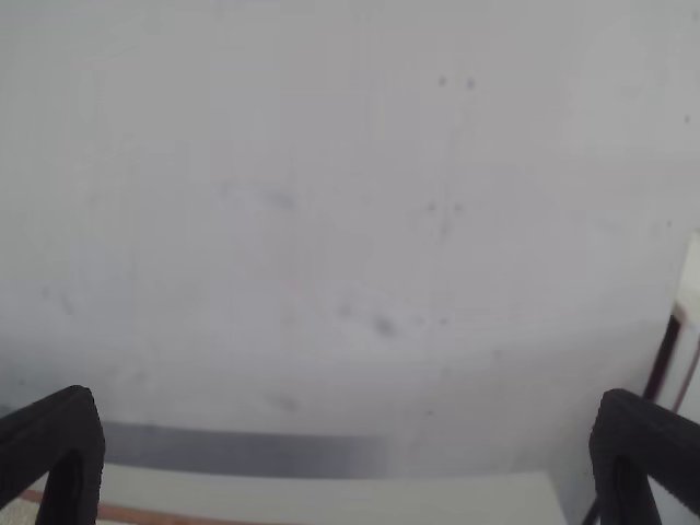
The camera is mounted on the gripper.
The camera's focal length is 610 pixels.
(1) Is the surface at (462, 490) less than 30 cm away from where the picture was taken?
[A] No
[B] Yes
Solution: [A] No
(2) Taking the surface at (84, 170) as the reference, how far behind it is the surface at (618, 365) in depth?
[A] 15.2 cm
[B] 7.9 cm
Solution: [A] 15.2 cm
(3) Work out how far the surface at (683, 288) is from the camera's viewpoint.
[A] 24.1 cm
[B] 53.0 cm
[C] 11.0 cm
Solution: [B] 53.0 cm
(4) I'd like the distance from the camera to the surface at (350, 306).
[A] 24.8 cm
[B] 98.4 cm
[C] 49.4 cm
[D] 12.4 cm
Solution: [C] 49.4 cm
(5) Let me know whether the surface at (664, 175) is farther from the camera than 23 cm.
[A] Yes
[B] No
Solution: [A] Yes
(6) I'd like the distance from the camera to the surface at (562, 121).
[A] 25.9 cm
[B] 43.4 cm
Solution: [B] 43.4 cm
